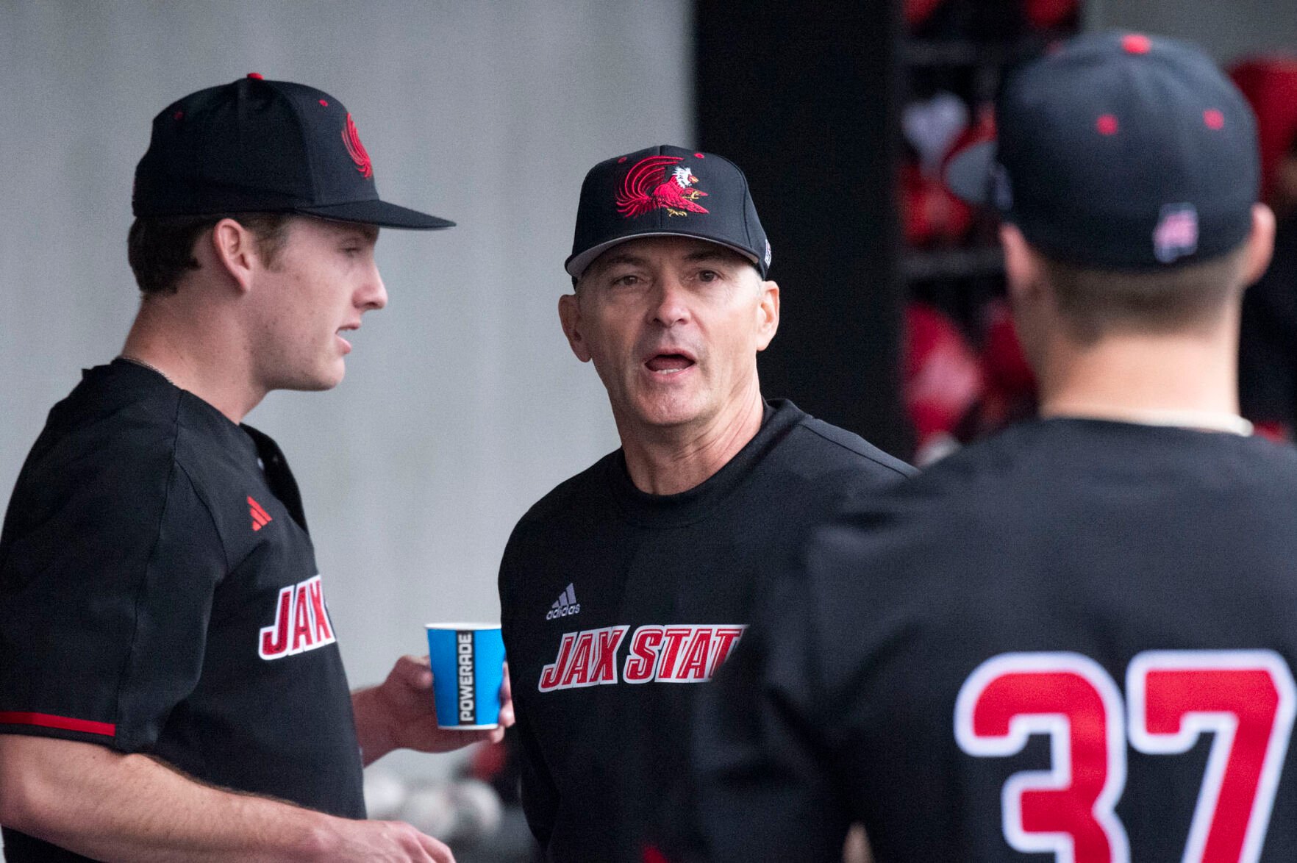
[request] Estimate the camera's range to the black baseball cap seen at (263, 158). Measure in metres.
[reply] Roughly 1.93 m.
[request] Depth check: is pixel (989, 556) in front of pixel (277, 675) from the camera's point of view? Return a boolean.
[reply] True
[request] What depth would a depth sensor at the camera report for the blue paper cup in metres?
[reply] 1.94 m or so.
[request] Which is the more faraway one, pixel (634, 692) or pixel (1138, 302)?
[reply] My answer is pixel (634, 692).
